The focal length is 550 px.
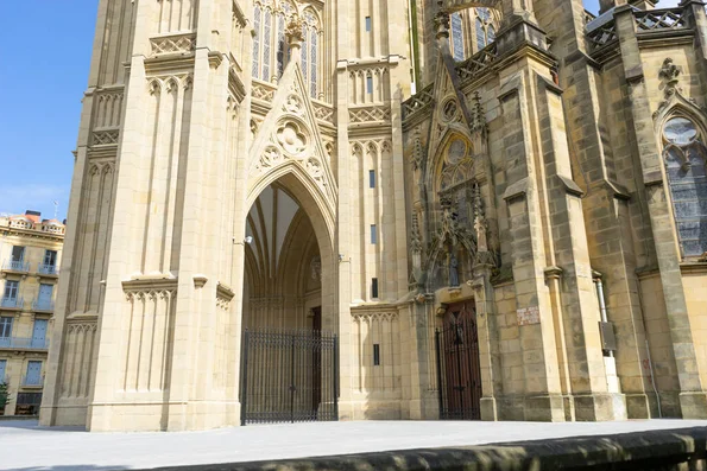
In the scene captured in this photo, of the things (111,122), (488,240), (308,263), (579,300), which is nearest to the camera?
(579,300)

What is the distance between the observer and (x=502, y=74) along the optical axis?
1653 cm

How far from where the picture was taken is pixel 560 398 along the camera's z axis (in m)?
13.2

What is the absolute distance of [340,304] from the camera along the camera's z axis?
19.0 m

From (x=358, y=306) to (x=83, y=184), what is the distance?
427 inches

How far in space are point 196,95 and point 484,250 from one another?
368 inches

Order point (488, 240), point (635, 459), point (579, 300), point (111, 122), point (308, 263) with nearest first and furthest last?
1. point (635, 459)
2. point (579, 300)
3. point (488, 240)
4. point (111, 122)
5. point (308, 263)

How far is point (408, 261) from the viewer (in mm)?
19231

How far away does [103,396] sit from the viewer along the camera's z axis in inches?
537

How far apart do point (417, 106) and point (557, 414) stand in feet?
38.7

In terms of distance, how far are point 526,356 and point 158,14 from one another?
583 inches

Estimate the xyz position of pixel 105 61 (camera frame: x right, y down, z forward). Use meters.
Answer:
(-9.78, -6.88, 21.72)

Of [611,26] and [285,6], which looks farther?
[285,6]

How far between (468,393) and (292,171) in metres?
9.69

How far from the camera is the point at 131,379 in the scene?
550 inches

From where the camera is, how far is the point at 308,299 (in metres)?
25.7

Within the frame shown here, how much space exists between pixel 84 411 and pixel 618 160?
17909 mm

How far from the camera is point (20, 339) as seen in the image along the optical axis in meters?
38.1

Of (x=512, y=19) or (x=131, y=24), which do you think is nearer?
(x=512, y=19)

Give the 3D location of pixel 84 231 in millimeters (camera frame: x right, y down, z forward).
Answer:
(-9593, -127, 19698)

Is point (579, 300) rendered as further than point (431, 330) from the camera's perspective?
No

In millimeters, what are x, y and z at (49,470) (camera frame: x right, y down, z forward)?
(-3303, 2555, 5985)

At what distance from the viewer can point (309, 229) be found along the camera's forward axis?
85.9 ft
